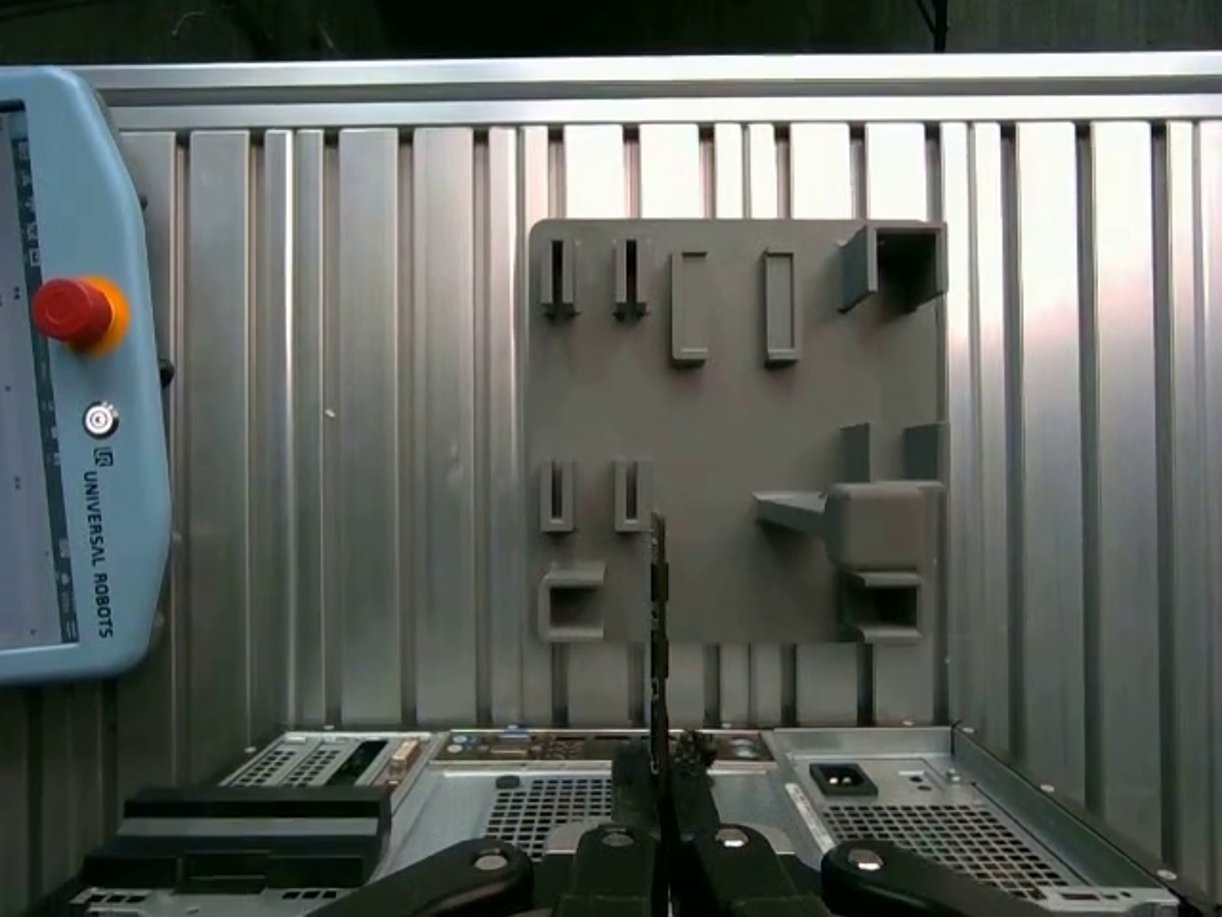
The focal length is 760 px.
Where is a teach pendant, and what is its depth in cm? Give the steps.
Pixel: (56, 381)
Endpoints: (85, 83), (85, 677)
Size in the image = 677 - 83 = 594 px
Actual size ≈ 28.4 cm
Depth = focal length · actual size / size in the image = 760 · 28.4 / 594 = 36.3 cm
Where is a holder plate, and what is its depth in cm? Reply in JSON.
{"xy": [726, 421], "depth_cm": 38.4}
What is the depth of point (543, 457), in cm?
38.6
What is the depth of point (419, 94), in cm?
39.9
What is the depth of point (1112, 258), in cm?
39.0
